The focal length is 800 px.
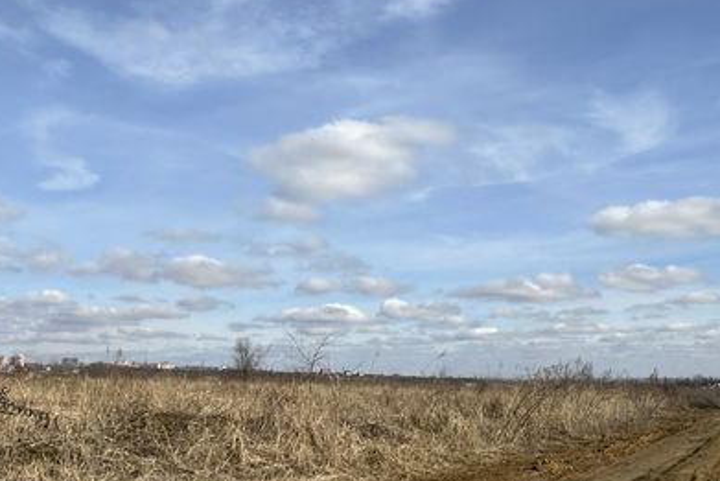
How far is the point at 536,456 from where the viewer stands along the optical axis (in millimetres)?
18101

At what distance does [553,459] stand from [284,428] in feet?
18.9

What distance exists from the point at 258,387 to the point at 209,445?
38.2 feet

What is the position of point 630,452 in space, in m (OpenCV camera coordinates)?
(6.36, 4.94, 20.17)

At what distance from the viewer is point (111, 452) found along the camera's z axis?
1215 cm

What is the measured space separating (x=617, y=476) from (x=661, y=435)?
45.7 feet

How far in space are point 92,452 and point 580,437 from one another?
1609 cm

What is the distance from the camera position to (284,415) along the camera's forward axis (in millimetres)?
16207

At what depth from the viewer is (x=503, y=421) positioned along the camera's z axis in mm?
21838

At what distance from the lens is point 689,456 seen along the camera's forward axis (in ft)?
64.5

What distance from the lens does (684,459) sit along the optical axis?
18.6m

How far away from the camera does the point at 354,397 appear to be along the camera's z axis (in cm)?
2242

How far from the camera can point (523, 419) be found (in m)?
22.7

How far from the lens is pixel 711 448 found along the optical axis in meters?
22.4

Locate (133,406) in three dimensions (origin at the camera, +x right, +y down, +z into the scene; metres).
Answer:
(-4.85, 3.45, 17.11)

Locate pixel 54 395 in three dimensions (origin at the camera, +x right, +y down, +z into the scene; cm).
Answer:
(-801, 396, 2085)

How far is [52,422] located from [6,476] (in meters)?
5.56
